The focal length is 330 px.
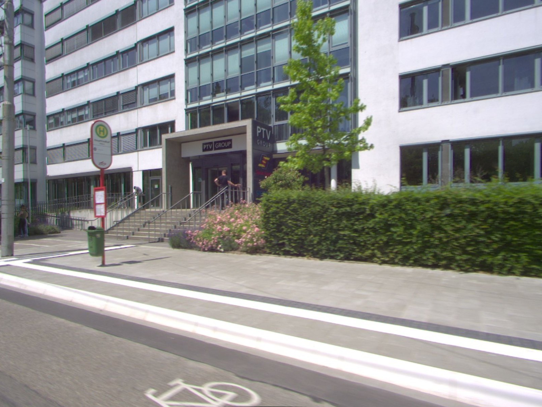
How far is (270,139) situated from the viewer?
58.4 feet

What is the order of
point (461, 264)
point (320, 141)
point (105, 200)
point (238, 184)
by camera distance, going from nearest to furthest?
point (461, 264) → point (105, 200) → point (320, 141) → point (238, 184)

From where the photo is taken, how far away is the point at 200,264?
27.2 feet

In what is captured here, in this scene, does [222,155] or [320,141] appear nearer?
[320,141]

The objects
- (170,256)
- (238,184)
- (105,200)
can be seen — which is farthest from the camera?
(238,184)

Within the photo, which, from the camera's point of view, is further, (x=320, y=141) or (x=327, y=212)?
(x=320, y=141)

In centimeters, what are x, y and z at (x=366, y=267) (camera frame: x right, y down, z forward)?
(225, 144, 790)

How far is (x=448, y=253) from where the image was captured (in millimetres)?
7254

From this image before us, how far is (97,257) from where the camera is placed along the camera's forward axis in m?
9.59

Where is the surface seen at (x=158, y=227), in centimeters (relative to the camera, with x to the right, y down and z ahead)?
(-526, 105, 1536)

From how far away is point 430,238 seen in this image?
24.5 feet

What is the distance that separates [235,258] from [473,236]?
5.66 metres

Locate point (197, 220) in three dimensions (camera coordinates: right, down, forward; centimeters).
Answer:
(-333, 76, 1492)

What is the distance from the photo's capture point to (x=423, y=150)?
14.8 metres

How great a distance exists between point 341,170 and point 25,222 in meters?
17.1

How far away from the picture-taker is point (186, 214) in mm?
15616

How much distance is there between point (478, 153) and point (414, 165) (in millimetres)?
4599

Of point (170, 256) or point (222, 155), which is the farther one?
point (222, 155)

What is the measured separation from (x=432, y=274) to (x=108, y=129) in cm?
841

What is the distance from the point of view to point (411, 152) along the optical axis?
18.2 m

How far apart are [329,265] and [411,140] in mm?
9556

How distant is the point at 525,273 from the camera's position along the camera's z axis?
6.69 meters

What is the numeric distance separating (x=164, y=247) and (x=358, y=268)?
7038mm
